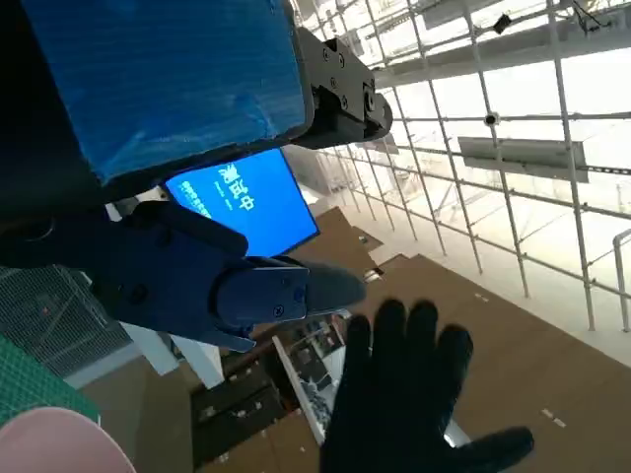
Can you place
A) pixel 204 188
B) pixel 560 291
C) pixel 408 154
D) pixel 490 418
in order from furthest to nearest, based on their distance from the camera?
1. pixel 408 154
2. pixel 560 291
3. pixel 490 418
4. pixel 204 188

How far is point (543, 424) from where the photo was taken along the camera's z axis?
79.16 inches

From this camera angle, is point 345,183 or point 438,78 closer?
point 438,78

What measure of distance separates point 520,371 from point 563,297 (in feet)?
3.460

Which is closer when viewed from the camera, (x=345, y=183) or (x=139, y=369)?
(x=139, y=369)

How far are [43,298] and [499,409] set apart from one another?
2.270 meters

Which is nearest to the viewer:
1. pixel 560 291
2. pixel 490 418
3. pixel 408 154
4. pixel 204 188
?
pixel 204 188

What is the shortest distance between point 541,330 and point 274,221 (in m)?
2.211

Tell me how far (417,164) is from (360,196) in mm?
1379

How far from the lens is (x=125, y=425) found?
2.029 meters

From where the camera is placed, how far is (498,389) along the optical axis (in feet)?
7.428

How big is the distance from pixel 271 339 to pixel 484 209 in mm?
2393

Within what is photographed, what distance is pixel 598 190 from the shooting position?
2.650m

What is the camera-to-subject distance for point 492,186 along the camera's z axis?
139.88 inches

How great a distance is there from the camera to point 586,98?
242.8 centimetres

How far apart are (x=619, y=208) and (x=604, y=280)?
22.94 inches

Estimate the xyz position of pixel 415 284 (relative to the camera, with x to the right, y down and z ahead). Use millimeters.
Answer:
(909, 406, 3471)

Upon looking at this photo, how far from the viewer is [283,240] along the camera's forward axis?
1.307 metres

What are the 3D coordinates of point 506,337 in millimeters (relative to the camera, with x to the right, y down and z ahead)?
(1303, 669, 2606)

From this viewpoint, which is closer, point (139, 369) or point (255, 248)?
point (255, 248)

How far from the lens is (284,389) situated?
296.7 cm

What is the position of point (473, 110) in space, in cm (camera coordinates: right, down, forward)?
(138.0, -110.9, 332.5)

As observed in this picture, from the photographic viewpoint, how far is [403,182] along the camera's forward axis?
187.28 inches
